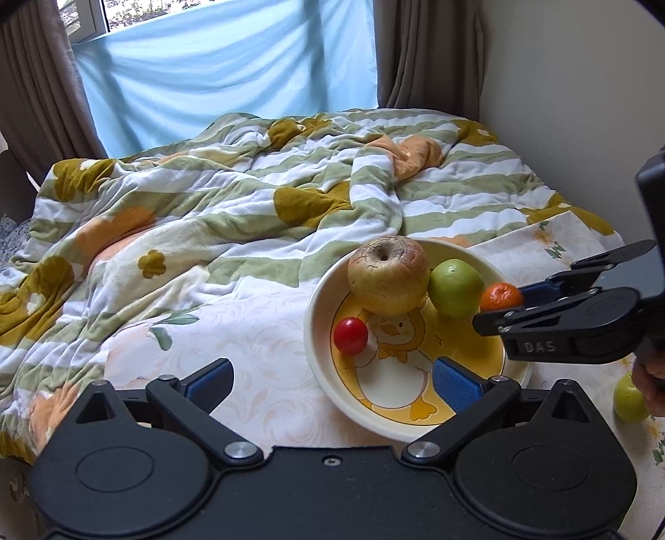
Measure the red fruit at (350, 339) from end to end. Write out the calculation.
Actual span ~ 3.1 cm
Edges: (350, 317), (350, 355)
Span in pixels = 355 - 317 = 38 px
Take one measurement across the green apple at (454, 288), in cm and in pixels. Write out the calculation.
Actual span ~ 4.8 cm
Edges: (446, 315), (464, 261)
Span in pixels = sqrt((464 - 446)**2 + (315 - 261)**2) = 57 px
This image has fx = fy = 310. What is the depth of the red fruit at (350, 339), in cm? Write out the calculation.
Depth = focal length * actual span / span in pixels = 310 * 3.1 / 38 = 25.3 cm
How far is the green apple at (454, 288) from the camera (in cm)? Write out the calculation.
Depth = focal length * actual span / span in pixels = 310 * 4.8 / 57 = 26.1 cm
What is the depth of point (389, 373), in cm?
24.4
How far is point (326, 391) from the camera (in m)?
0.209
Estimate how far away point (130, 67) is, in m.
0.832
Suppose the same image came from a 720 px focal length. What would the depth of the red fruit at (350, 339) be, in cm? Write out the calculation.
Depth = focal length * actual span / span in pixels = 720 * 3.1 / 38 = 58.7 cm
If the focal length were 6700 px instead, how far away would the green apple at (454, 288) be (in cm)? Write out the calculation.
Depth = focal length * actual span / span in pixels = 6700 * 4.8 / 57 = 564.2 cm
